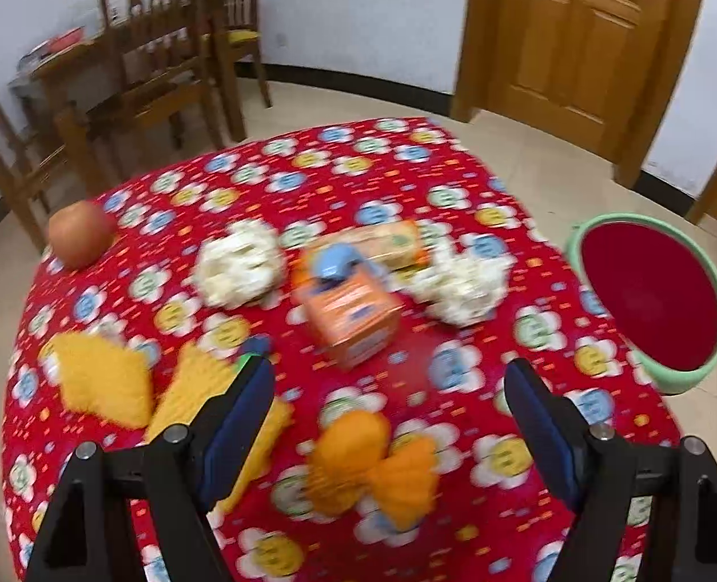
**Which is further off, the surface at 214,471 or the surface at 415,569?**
the surface at 415,569

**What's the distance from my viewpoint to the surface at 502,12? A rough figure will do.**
roughly 118 cm

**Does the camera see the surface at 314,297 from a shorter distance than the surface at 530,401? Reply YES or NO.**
NO

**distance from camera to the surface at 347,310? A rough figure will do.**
roughly 20 cm

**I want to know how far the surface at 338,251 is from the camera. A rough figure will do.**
roughly 21 cm

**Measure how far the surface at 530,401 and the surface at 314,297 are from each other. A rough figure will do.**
roughly 14 cm

